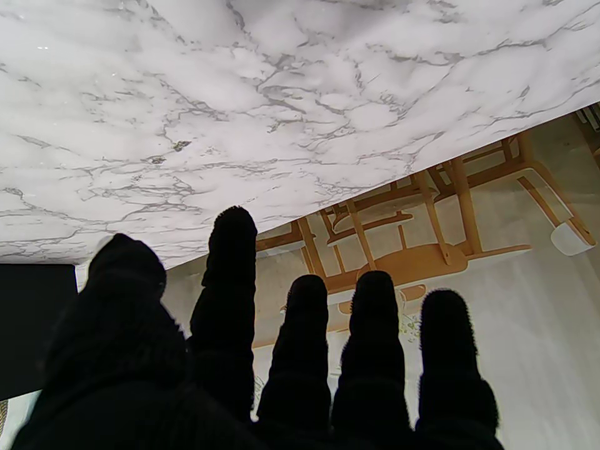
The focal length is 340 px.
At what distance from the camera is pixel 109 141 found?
204mm

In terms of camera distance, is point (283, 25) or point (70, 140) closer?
point (283, 25)

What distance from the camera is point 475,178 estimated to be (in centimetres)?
58.4

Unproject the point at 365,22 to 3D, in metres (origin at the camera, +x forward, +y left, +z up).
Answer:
(0.168, -0.031, 0.096)

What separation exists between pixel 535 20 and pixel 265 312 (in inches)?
22.43

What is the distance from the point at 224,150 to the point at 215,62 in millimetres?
91

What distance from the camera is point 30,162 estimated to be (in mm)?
202

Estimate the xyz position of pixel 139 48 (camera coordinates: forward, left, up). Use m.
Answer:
(0.147, 0.069, 0.076)

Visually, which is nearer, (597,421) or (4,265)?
(4,265)

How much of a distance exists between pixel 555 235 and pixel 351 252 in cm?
31.1

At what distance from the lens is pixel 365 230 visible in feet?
2.03

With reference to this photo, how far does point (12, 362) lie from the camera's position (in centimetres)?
35.1

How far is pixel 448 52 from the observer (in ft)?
0.68

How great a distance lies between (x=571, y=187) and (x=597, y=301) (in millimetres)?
174

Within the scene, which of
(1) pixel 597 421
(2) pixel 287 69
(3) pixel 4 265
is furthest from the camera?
(1) pixel 597 421

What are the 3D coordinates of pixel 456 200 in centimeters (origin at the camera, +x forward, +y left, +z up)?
(58.4, -26.2, 4.1)

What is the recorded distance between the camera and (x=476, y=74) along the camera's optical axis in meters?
0.24

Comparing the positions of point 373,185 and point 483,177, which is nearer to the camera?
point 373,185

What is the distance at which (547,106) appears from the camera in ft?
1.06

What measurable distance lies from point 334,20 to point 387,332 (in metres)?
0.14

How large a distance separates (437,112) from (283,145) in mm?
127

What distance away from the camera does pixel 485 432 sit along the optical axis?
0.10m

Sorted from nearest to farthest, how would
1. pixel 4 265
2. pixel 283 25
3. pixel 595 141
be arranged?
pixel 283 25, pixel 4 265, pixel 595 141
